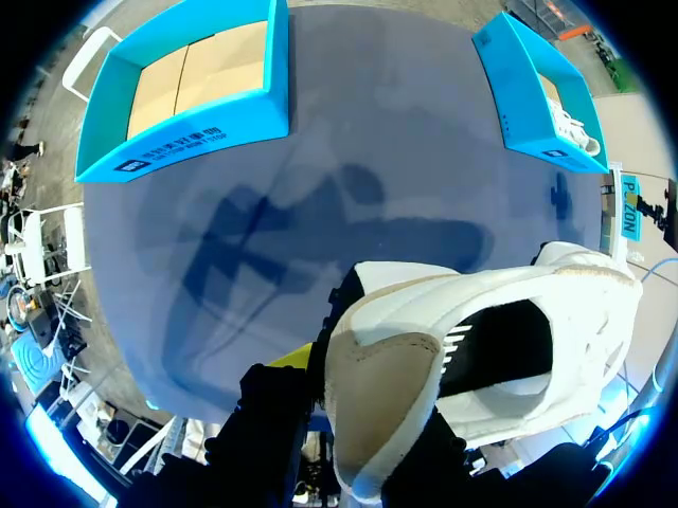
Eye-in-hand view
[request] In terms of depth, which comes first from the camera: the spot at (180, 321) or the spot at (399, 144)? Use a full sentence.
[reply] Of the spot at (399, 144) and the spot at (180, 321), the one nearer the lens is the spot at (399, 144).
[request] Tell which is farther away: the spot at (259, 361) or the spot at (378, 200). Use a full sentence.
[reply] As for the spot at (259, 361) and the spot at (378, 200), the farther away is the spot at (259, 361).
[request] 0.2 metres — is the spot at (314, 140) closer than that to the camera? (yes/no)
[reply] no
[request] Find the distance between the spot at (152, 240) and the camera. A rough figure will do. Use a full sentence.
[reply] From where the picture was taken, the spot at (152, 240) is about 0.31 metres away.
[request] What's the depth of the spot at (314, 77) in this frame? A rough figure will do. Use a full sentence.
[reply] The spot at (314, 77) appears at a camera distance of 0.27 metres.
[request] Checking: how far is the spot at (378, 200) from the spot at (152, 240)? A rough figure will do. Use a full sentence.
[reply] The Euclidean distance from the spot at (378, 200) to the spot at (152, 240) measures 0.42 metres.
